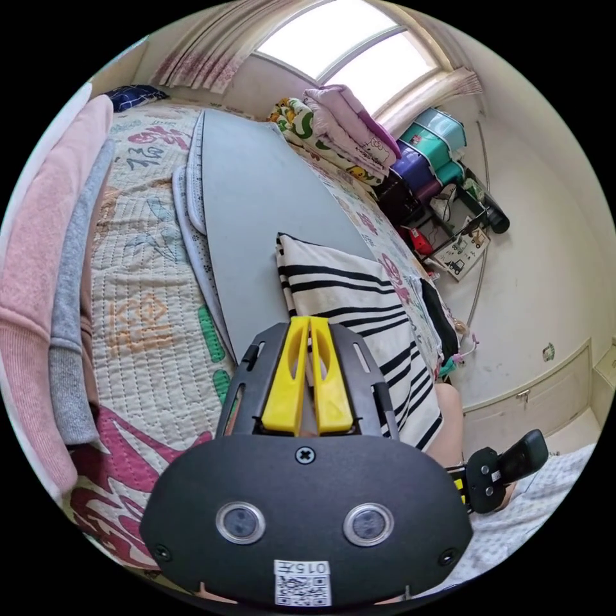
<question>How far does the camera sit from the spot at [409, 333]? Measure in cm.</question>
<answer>Its depth is about 44.3 cm.</answer>
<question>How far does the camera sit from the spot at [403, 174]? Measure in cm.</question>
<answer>Its depth is about 163.6 cm.</answer>
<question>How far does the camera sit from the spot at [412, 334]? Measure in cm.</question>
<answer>Its depth is about 47.3 cm.</answer>
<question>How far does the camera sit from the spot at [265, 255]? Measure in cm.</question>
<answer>Its depth is about 30.0 cm.</answer>
